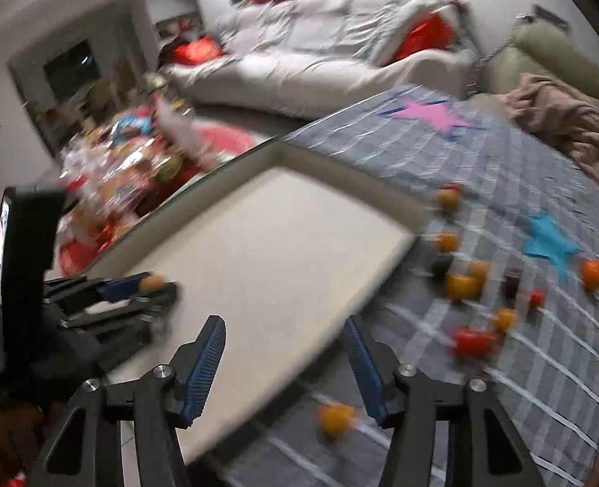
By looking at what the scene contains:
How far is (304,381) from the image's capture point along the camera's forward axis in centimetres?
15.8

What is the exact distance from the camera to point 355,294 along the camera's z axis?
7.67 inches

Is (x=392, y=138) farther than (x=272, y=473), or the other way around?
(x=392, y=138)

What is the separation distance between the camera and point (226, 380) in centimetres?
15.9

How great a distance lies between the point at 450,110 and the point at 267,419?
2.000 ft

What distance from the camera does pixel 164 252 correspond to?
0.243m

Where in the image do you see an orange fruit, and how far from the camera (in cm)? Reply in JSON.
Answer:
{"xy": [336, 419], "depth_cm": 12.3}

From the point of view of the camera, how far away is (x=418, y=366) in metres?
0.154

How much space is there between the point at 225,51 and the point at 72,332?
2.807 m

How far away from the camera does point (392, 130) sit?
36.9 centimetres

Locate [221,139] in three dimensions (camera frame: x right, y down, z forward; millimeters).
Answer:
(-272, -373, 836)

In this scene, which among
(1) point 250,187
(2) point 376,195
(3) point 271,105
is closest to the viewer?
(2) point 376,195

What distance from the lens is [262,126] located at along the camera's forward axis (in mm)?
1623

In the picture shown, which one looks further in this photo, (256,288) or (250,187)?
(250,187)

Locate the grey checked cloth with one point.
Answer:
(537, 405)

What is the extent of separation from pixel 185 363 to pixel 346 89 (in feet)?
3.944

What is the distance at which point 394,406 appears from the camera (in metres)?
0.063

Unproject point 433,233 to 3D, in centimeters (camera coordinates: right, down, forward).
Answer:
(13.3, -1.2, 22.9)

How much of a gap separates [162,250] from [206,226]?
2.18 inches
